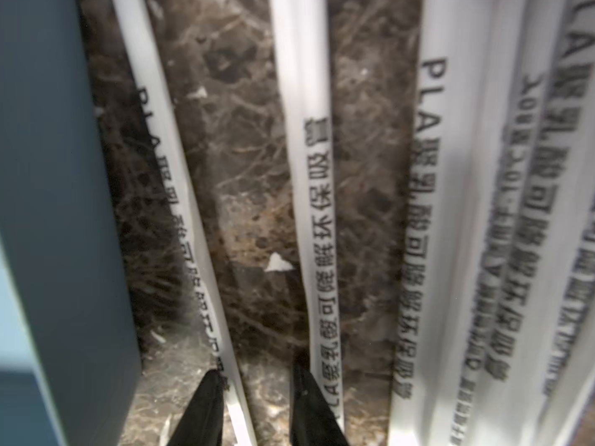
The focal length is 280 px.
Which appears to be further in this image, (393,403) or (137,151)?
(393,403)

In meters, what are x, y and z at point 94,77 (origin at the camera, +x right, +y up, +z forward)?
(-0.053, 0.036, 0.066)

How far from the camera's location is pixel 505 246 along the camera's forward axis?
8.0cm

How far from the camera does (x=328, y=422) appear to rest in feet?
0.236

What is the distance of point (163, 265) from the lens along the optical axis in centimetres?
8.4

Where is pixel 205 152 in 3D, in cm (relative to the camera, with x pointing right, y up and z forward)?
(-2.6, 1.8, 7.4)

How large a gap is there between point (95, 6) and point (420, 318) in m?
0.117

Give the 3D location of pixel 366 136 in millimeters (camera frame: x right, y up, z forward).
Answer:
(17, 21, 76)

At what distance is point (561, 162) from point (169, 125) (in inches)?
3.61

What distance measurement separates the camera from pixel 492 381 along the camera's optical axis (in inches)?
3.65

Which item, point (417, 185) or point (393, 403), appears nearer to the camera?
point (417, 185)

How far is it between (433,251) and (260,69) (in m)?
0.063

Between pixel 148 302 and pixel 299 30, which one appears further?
pixel 148 302

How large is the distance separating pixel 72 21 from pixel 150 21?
1.8 centimetres

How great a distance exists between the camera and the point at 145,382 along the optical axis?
0.324 feet

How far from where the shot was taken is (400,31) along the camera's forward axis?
2.71 inches

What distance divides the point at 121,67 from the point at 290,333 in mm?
88

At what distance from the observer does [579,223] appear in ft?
0.250

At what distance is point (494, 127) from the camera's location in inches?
2.80

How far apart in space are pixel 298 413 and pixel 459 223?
62 millimetres

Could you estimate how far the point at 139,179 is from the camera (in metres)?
0.075
